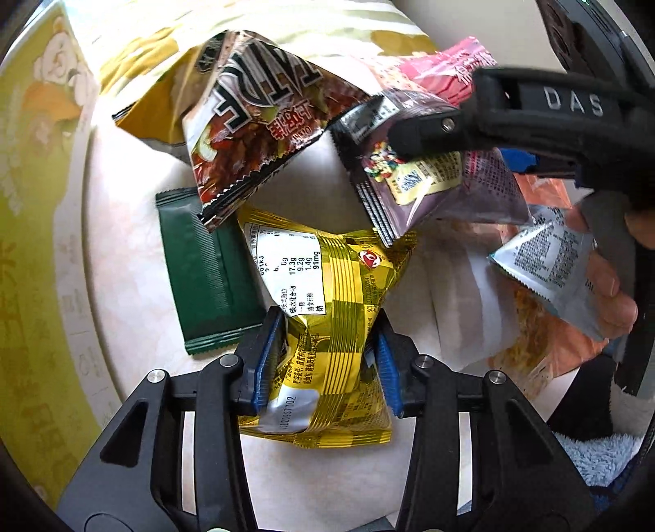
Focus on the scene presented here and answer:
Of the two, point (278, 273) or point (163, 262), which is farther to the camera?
point (163, 262)

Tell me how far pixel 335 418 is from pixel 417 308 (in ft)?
0.29

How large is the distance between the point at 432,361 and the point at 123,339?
156 mm

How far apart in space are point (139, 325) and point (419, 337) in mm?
168

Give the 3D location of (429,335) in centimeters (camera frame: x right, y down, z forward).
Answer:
(6.6, 5.4, 14.7)

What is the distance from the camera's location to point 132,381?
9.9 centimetres

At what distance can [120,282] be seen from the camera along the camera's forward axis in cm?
10.8

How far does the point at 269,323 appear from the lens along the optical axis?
9.6 cm

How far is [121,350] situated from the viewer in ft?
0.33

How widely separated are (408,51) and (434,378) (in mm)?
718

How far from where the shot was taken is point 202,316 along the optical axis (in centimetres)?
11.7

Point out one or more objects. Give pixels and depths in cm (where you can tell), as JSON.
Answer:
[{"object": "gold snack packet", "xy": [328, 303]}, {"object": "dark green packet", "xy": [205, 270], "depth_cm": 12.4}, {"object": "brown chip bag", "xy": [262, 119]}, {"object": "pale tabletop", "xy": [131, 262], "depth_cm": 11.2}]

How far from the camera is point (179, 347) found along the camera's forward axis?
11.1 centimetres

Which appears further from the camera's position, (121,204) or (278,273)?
(121,204)

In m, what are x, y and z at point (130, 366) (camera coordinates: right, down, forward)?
(-0.113, 0.066, 0.101)

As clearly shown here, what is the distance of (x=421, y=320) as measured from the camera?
0.488ft

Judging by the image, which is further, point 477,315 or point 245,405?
point 477,315

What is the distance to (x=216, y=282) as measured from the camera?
0.12 m
